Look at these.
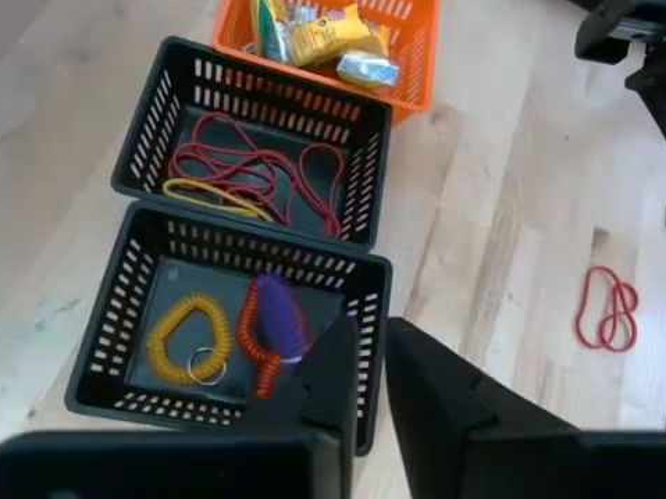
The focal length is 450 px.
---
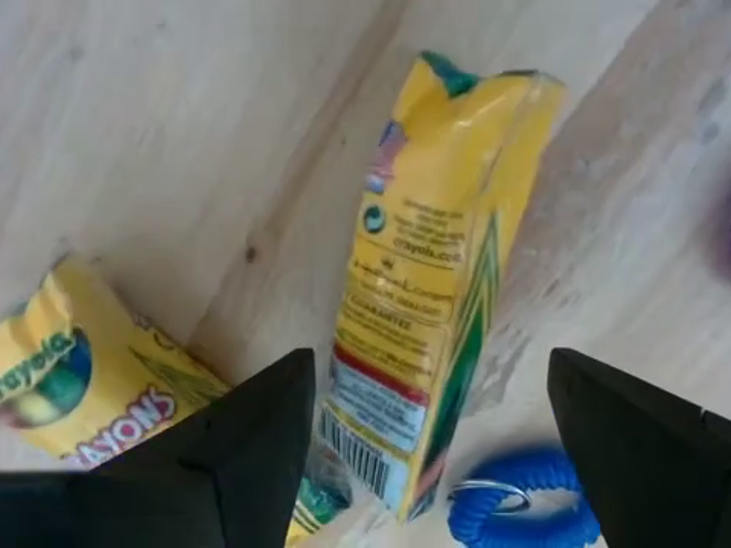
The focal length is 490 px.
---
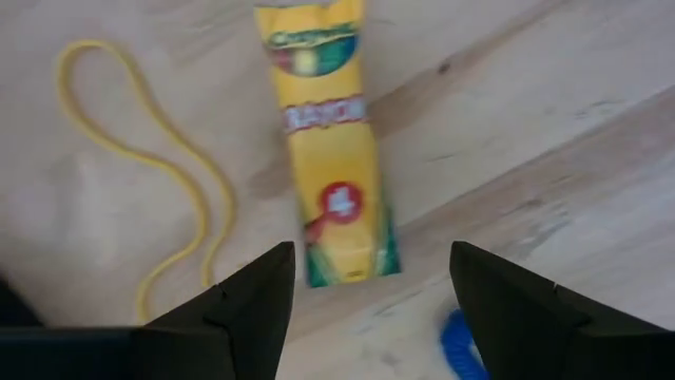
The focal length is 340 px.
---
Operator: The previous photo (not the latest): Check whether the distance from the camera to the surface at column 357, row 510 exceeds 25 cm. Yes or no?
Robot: no
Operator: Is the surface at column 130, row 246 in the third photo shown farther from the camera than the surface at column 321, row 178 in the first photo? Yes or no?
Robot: no
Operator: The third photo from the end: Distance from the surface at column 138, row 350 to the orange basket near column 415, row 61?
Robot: 28.0 cm
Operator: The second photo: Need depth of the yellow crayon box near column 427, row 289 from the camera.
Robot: 9.3 cm
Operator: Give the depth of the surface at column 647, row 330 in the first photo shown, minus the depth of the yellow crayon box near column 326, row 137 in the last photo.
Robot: 26.6 cm
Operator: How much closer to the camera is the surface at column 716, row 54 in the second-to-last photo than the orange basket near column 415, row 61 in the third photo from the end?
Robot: 23.8 cm
